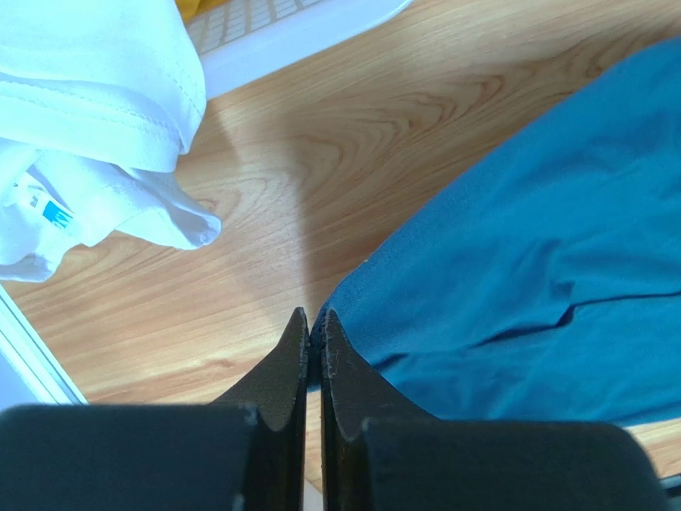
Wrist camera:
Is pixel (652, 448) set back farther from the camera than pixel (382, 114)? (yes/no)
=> Yes
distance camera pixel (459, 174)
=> 0.29 m, roughly.
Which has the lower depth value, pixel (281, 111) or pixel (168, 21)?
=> It looks like pixel (168, 21) is nearer.
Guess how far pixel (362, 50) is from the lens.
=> 0.26 m or so.
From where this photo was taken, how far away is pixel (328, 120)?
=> Pixel (328, 120) sits about 0.27 m away.
